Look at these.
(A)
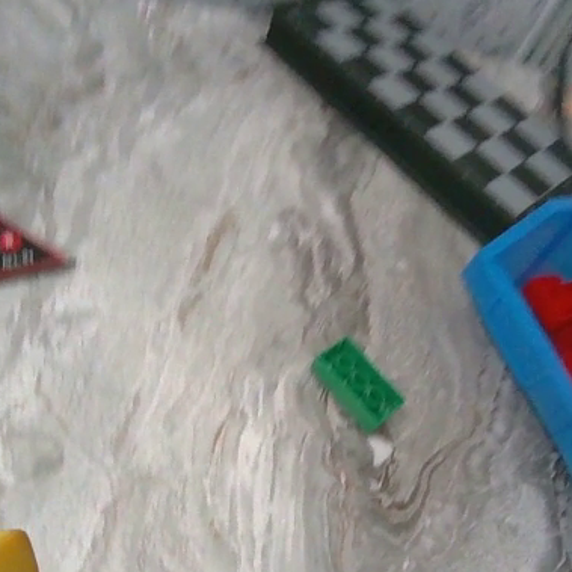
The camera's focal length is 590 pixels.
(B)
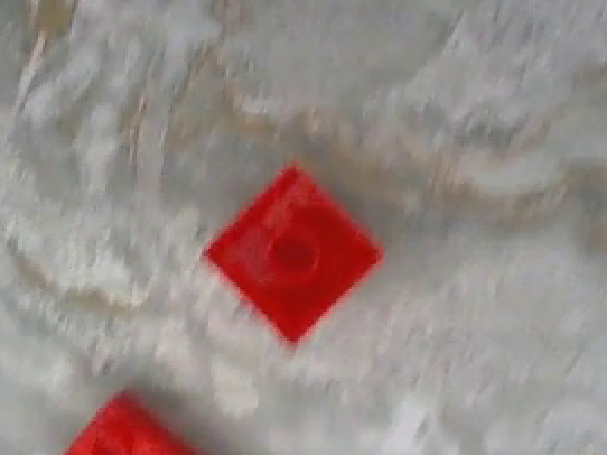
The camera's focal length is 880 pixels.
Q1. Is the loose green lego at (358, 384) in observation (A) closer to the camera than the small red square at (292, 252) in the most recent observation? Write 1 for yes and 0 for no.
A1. 0

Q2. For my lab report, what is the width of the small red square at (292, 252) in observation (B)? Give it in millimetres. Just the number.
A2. 32

